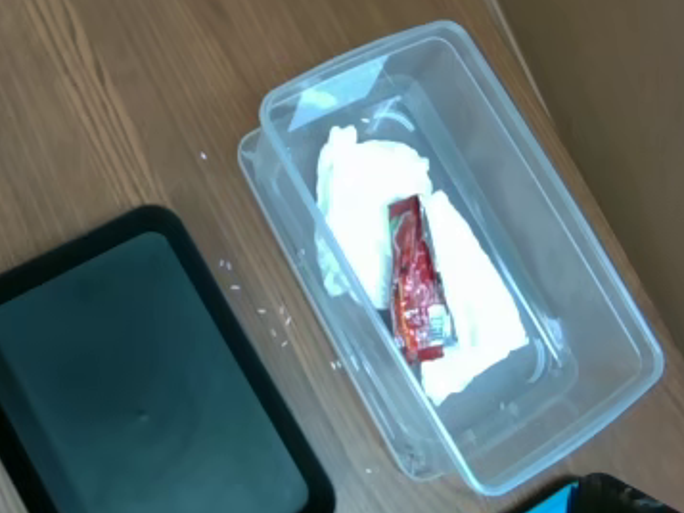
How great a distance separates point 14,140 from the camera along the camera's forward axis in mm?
468

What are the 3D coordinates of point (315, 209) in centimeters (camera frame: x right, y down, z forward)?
(-2.1, -3.4, 45.6)

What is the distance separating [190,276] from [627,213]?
0.409 meters

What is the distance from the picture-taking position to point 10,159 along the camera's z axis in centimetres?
46.4

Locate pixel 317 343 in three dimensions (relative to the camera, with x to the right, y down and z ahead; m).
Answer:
(-0.021, 0.071, 0.508)

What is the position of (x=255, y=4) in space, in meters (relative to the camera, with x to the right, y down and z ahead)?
(-0.079, -0.228, 0.566)

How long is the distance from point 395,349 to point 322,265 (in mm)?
115

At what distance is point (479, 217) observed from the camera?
57.6cm

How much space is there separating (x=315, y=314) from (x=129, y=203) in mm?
175

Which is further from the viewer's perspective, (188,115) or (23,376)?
(188,115)

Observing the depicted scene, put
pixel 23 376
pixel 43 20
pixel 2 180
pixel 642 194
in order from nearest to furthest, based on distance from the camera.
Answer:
pixel 23 376 → pixel 2 180 → pixel 43 20 → pixel 642 194

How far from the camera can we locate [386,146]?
0.540 metres

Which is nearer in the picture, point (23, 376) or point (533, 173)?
point (23, 376)

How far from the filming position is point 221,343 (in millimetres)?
479

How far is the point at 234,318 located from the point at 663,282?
1.320ft

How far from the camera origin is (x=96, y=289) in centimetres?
45.8

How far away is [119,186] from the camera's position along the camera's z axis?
486 mm

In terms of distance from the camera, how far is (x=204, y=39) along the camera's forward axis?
1.777ft

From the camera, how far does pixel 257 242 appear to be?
51.2 cm

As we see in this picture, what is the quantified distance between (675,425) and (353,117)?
16.08 inches

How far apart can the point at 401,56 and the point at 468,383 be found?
0.898ft

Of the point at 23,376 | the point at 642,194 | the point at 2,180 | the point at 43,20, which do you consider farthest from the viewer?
the point at 642,194
